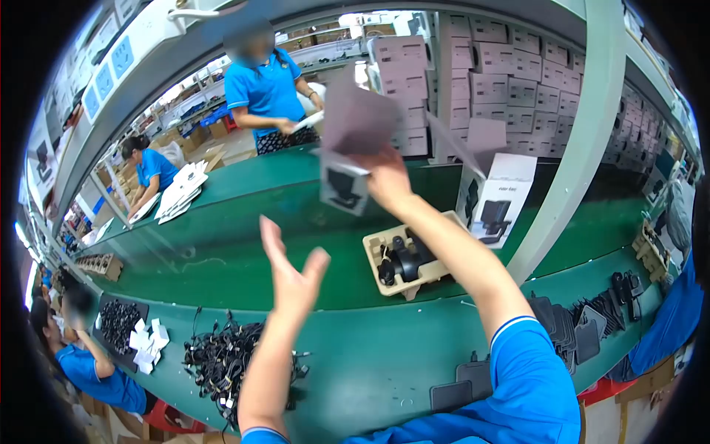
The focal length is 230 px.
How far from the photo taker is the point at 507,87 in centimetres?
56.1

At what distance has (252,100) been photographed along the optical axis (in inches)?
35.08

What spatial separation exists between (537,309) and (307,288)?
19.34 inches

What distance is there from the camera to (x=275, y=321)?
29.1cm

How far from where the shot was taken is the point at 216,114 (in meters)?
3.226

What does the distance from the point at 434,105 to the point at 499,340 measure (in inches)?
28.31

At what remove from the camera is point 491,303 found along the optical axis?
0.862 feet

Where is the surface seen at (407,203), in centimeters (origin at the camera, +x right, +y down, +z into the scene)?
(6.6, -4.5, 35.3)

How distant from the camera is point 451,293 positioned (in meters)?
0.501

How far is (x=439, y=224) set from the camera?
1.089ft

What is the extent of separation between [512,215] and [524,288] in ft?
0.632

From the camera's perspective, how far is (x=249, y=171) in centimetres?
110.8

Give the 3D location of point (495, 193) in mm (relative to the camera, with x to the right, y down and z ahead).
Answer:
(268, -80, 407)

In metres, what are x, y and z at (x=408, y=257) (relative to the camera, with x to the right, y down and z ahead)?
(0.093, 0.053, 0.476)

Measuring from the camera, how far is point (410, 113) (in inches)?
27.95
